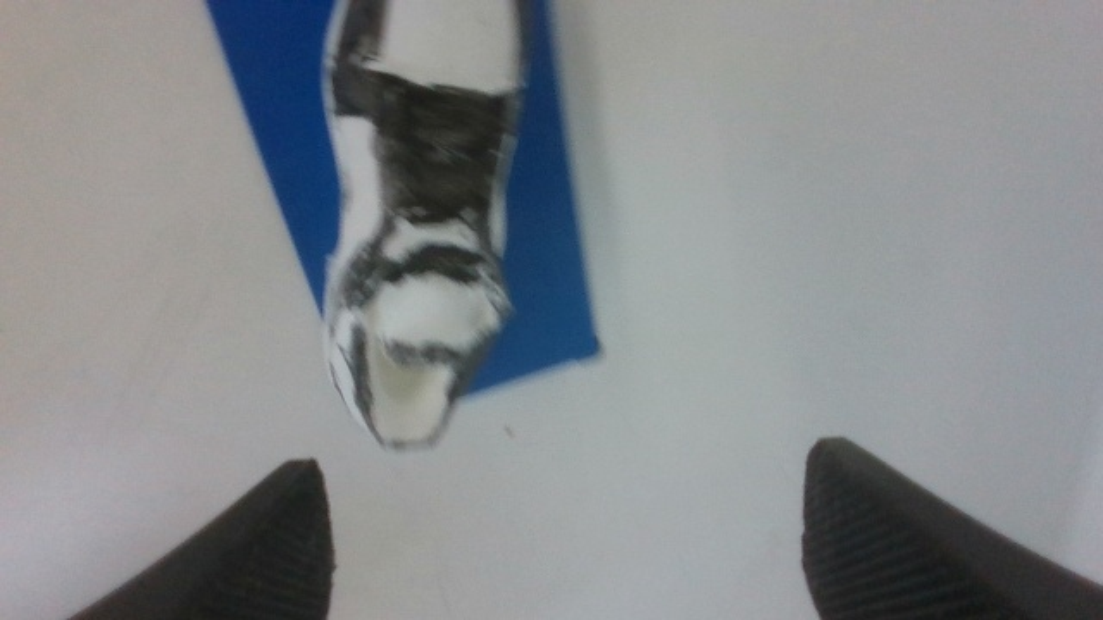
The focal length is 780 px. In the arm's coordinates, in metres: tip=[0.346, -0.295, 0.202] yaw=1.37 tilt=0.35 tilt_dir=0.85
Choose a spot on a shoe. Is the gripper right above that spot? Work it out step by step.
Shoe: at (423, 71)
Going straight down, the gripper lands at: (432, 201)
Gap right in the picture ≈ 0.003 m
Gap up in the picture ≈ 0.034 m
Picture right, in the arm's axes = (cos(yaw), sin(yaw)) = (cos(1.37), sin(1.37)) = (0.199, 0.980)
Picture up, in the arm's axes = (-sin(yaw), cos(yaw)) = (-0.980, 0.199)
Move = gap right · picture right + gap up · picture up = 0.003 · (0.199, 0.980) + 0.034 · (-0.980, 0.199) = (-0.033, 0.010) m
Goal = tip + move = (0.346, -0.295) + (-0.033, 0.010) = (0.313, -0.285) m
Distance to move = √((-0.033)² + 0.010²) = 0.034 m
Lined up (within 0.02 m)? 0.034 ≥ 0.02, so no
